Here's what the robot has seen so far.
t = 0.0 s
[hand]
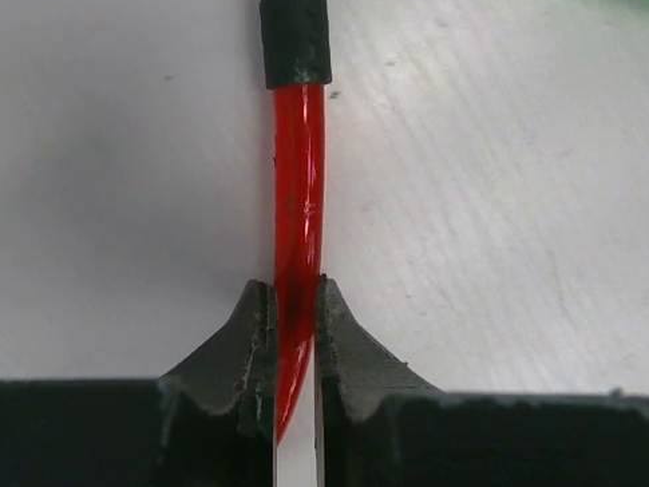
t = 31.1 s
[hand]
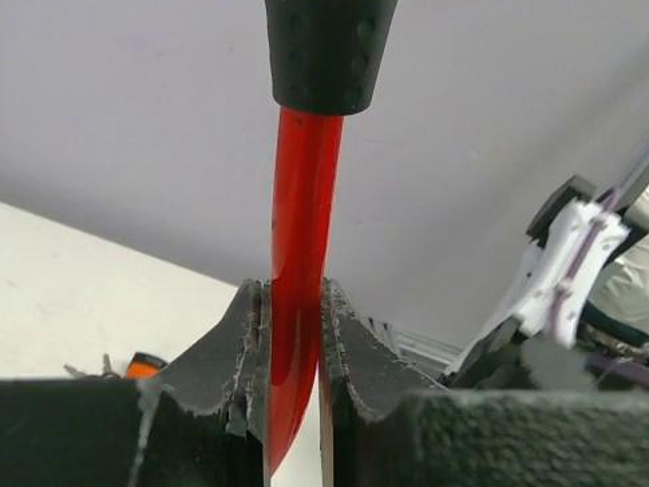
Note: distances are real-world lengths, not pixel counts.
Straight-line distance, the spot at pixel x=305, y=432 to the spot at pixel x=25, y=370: 12.9in.
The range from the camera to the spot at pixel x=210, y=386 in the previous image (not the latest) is 3.0in.
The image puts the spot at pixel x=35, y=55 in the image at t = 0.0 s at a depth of 5.0in.
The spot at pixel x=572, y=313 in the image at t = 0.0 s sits 6.7in from the camera.
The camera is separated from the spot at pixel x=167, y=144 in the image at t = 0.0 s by 5.5in.
